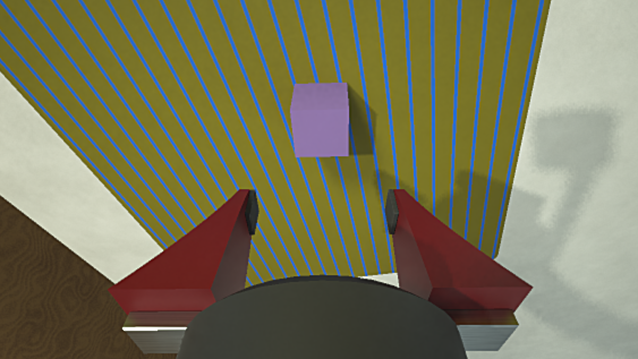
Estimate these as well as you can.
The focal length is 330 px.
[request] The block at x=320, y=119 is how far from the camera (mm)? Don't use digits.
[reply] two hundred twenty-four millimetres
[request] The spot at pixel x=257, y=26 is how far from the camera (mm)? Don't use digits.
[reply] two hundred twenty-four millimetres
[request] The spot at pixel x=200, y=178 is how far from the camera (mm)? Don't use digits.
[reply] three hundred fourteen millimetres
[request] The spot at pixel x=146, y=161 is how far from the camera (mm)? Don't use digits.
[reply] three hundred three millimetres
